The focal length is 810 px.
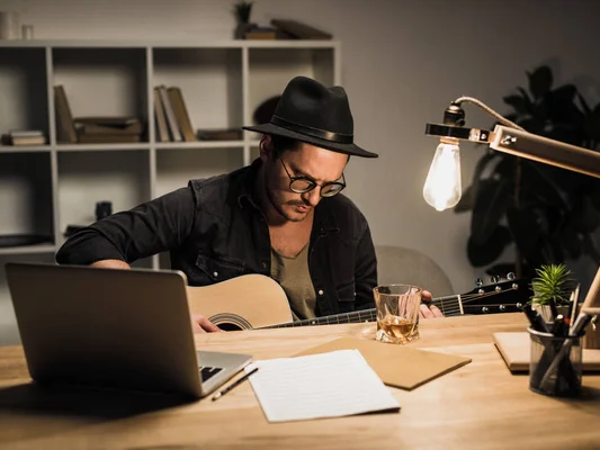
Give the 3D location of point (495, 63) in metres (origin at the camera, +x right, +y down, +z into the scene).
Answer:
(1.02, -0.84, 4.24)

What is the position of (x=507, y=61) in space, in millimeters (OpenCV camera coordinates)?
(1086, -859, 4252)

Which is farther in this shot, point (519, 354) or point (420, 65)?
point (420, 65)

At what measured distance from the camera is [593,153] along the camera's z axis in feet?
4.72

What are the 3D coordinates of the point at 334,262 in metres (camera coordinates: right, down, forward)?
(0.11, 0.12, 2.49)

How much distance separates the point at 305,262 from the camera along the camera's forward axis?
97.2 inches

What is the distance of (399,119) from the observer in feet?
13.6

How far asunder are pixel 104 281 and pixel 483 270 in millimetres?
3318

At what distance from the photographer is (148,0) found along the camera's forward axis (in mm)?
3814

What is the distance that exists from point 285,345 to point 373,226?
2624 millimetres

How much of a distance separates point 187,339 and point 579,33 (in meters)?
3.73

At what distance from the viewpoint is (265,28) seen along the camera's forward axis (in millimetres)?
3727

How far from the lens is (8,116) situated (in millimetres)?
3768

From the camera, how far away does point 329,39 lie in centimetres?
376

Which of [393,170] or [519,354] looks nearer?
[519,354]

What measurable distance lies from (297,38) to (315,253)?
165 cm

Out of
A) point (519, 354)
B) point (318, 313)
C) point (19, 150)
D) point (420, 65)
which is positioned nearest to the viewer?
point (519, 354)

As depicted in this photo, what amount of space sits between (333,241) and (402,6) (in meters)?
2.02

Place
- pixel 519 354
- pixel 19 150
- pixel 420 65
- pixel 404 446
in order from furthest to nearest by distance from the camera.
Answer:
pixel 420 65 → pixel 19 150 → pixel 519 354 → pixel 404 446

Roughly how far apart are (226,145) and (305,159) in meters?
1.52

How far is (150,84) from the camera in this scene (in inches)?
142

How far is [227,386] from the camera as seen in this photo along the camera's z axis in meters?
1.37

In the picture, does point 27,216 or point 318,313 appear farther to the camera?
point 27,216
